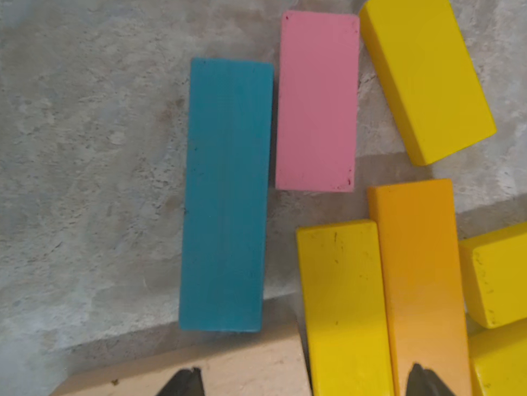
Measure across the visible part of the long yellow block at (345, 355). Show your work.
True span ≈ 2.9 cm
Edge pixels: (308, 359), (389, 351)
Span in the image = √((389 − 308)² + (359 − 351)²) = 81 px
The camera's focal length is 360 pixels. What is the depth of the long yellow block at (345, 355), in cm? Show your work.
Distance = focal length × true span ÷ span in the image = 360 × 2.9 ÷ 81 = 12.9 cm
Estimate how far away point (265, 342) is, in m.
0.129
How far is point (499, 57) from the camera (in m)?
0.147
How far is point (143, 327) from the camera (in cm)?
13.3
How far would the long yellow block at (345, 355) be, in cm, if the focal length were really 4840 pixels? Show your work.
Distance = focal length × true span ÷ span in the image = 4840 × 2.9 ÷ 81 = 173.3 cm
